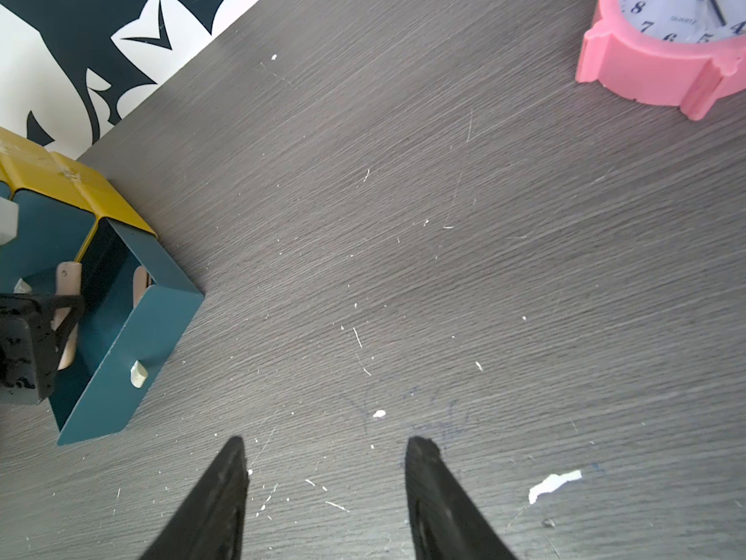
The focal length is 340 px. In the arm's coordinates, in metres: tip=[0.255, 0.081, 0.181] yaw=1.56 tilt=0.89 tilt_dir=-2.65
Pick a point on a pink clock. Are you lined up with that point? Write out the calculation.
Pink clock: at (704, 20)
Going straight down, the gripper lands at: (463, 402)
Gap right in the picture ≈ 0.152 m
Gap up in the picture ≈ 0.194 m
Picture right, in the arm's axes = (cos(yaw), sin(yaw)) = (cos(1.56), sin(1.56)) = (0.011, 1.000)
Picture up, in the arm's axes = (-sin(yaw), cos(yaw)) = (-1.000, 0.011)
Move = gap right × picture right + gap up × picture up = 0.152 × (0.011, 1.000) + 0.194 × (-1.000, 0.011) = (-0.192, 0.154) m
New position = tip + move = (0.255, 0.081) + (-0.192, 0.154) = (0.063, 0.235) m
Length of the move = √((-0.192)² + 0.154²) = 0.246 m
Lined up (within 0.02 m)? 0.246 ≥ 0.02, so no
